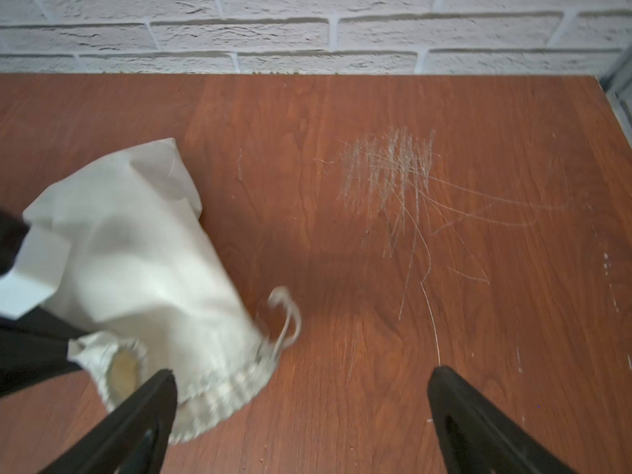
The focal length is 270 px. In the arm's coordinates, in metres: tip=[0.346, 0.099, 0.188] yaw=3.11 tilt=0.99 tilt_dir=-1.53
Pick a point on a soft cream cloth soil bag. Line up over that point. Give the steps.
Soft cream cloth soil bag: at (145, 288)
Where the gripper would land: (326, 391)
Error right in the image ~ -0.151 m
Error up in the image ~ 0.070 m
Image right, in the arm's axes = (cos(yaw), sin(yaw)) = (cos(3.11), sin(3.11)) = (-1.000, 0.032)
Image up, in the arm's axes = (-sin(yaw), cos(yaw)) = (-0.032, -1.000)
Move = error right * image right + error up * image up = -0.151 * (-1.000, 0.032) + 0.070 * (-0.032, -1.000) = (0.149, -0.075) m
New position = tip + move = (0.346, 0.099) + (0.149, -0.075) = (0.495, 0.024) m
Length of the move = sqrt(0.149**2 + (-0.075)**2) = 0.167 m
Lined up already (within 0.02 m)? 0.167 >= 0.02, so no
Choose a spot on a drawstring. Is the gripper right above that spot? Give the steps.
Drawstring: at (280, 298)
Where the gripper would land: (326, 391)
Error right in the image ~ -0.048 m
Error up in the image ~ 0.083 m
Image right, in the arm's axes = (cos(yaw), sin(yaw)) = (cos(3.11), sin(3.11)) = (-1.000, 0.032)
Image up, in the arm's axes = (-sin(yaw), cos(yaw)) = (-0.032, -1.000)
Move = error right * image right + error up * image up = -0.048 * (-1.000, 0.032) + 0.083 * (-0.032, -1.000) = (0.045, -0.085) m
New position = tip + move = (0.346, 0.099) + (0.045, -0.085) = (0.391, 0.014) m
Length of the move = sqrt(0.045**2 + (-0.085)**2) = 0.096 m
Lined up (within 0.02 m)? 0.096 >= 0.02, so no
